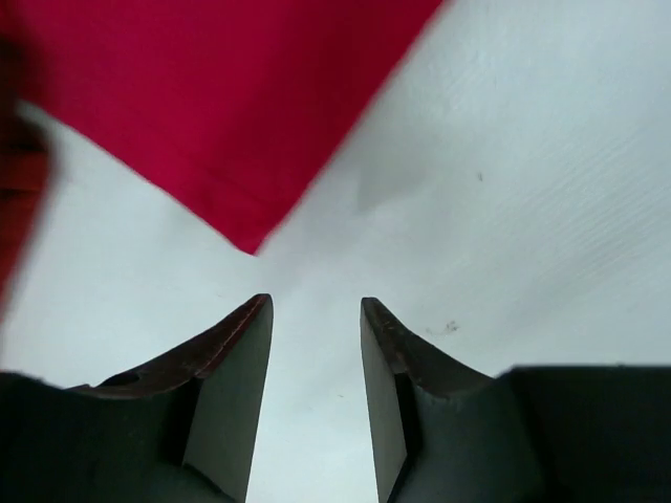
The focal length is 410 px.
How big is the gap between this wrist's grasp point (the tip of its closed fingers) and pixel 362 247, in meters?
0.05

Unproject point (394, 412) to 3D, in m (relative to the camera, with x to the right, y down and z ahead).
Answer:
(0.013, 0.032, 0.084)

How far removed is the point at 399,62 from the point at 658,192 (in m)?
0.12

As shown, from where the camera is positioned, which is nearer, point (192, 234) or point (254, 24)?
point (254, 24)

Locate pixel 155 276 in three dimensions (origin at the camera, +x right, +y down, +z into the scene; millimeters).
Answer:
(-88, 9, 204)

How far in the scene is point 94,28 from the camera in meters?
0.13

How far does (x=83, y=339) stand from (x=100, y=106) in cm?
14.5

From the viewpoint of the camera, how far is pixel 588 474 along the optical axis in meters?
0.03

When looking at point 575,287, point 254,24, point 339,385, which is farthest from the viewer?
point 339,385

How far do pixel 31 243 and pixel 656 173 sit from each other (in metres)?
0.28

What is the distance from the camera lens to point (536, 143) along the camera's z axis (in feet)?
0.51

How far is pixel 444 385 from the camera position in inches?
2.78

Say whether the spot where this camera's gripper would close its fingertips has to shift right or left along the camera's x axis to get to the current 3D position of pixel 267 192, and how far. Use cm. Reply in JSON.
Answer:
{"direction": "left", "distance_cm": 2.1}

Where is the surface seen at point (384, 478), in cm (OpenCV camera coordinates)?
(1.3, 5.5, 10.1)

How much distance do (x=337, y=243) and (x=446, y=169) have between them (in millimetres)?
57

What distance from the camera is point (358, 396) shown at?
0.833 feet

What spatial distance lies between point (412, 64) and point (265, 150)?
6.2 centimetres

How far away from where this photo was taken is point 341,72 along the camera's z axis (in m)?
0.14

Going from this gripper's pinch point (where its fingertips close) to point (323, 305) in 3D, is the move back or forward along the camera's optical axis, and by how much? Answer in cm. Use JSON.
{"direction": "forward", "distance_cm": 6.0}

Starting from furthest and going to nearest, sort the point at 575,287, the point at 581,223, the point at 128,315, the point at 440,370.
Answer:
the point at 128,315 > the point at 575,287 > the point at 581,223 > the point at 440,370

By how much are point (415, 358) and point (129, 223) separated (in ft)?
0.50

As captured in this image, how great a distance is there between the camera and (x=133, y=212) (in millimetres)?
183

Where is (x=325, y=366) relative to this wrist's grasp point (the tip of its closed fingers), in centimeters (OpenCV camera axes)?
(0.2, 4.6, 8.9)

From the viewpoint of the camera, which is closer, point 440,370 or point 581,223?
point 440,370

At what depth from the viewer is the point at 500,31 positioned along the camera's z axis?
5.26 inches

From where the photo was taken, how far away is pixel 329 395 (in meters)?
0.26

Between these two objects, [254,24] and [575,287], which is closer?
[254,24]
